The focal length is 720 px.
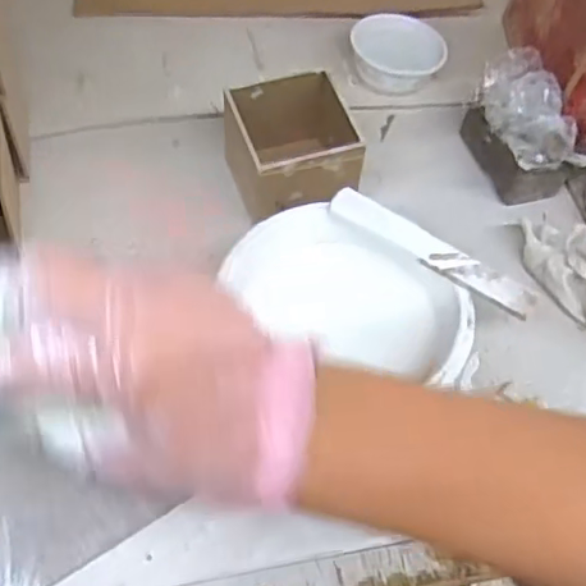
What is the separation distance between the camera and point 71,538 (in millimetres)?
263

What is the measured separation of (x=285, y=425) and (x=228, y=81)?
0.707 metres

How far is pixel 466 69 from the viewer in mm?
944

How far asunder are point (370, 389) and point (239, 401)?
1.92 inches

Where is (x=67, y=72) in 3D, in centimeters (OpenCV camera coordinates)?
(-26.8, -26.1, 86.1)

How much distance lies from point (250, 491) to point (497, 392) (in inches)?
19.21

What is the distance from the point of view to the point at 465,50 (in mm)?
983

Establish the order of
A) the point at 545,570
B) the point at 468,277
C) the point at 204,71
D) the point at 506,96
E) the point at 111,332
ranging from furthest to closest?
the point at 204,71, the point at 506,96, the point at 468,277, the point at 545,570, the point at 111,332

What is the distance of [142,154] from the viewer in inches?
32.27

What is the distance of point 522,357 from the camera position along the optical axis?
708 mm

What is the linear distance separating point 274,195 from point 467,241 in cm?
22.0

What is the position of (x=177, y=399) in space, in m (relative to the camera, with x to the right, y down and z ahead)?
(-0.037, 0.034, 0.224)

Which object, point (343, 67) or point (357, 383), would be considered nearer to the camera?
point (357, 383)

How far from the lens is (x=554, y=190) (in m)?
0.832

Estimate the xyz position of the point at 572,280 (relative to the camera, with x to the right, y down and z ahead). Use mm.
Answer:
(281, -11, 736)

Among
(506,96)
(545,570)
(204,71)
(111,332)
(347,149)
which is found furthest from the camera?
(204,71)

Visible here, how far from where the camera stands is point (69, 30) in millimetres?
907

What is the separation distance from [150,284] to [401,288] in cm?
46.4

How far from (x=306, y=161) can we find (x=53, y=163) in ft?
0.993

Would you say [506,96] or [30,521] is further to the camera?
[506,96]

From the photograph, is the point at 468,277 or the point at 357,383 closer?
the point at 357,383

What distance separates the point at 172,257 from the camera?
756 mm

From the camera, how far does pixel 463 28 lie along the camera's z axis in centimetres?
100.7
